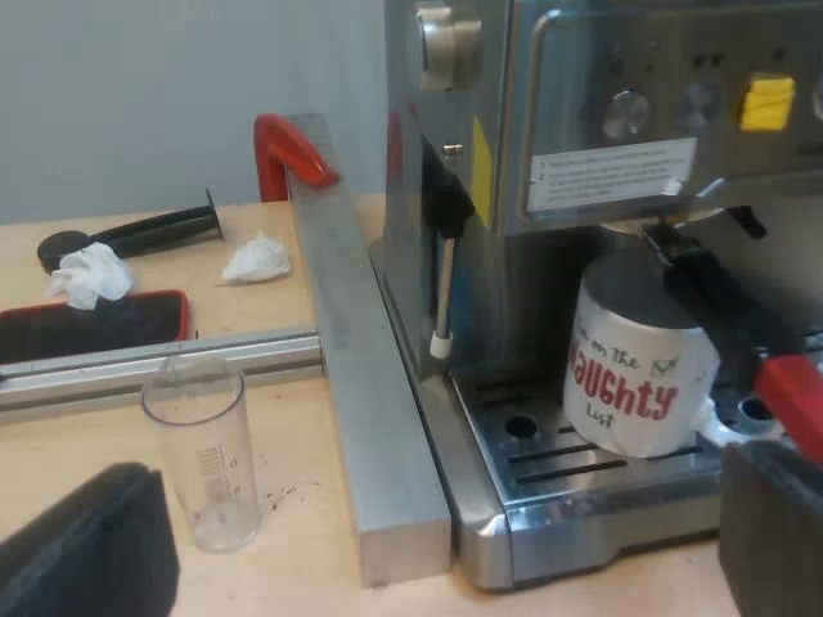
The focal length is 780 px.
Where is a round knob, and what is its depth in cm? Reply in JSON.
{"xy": [630, 109], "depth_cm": 29.6}
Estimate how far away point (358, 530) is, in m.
0.420
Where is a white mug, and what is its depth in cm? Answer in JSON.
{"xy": [641, 372], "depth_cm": 40.6}
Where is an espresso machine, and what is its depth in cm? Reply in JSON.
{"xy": [549, 122], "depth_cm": 29.0}
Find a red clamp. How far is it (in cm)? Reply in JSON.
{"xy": [280, 147], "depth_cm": 73.9}
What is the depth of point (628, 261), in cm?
43.1
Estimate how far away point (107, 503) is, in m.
0.102
